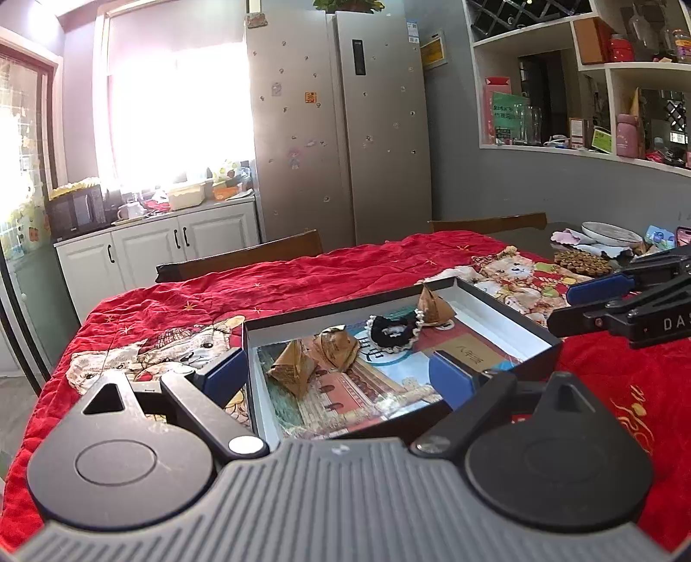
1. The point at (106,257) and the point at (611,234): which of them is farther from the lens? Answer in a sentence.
Between the point at (611,234) and the point at (106,257), the one that lies farther from the camera is the point at (106,257).
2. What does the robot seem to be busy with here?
Handling small items in a shallow box
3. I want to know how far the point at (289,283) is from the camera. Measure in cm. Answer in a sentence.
The distance from the camera to the point at (289,283) is 57.9 cm.
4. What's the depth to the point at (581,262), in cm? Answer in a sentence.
The camera sees the point at (581,262) at a depth of 59.2 cm.
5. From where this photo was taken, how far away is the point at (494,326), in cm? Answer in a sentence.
The range from the camera to the point at (494,326) is 39.2 cm.
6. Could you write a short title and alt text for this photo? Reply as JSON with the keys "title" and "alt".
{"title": "Robot gripper at a festive table", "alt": "A dark robot gripper reaches toward a shallow box holding crumpled brown paper and a black and white scrunchie, on a table with a red cloth, with a tall fridge and white cabinets behind."}
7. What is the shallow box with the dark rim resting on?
A table covered with a red cloth
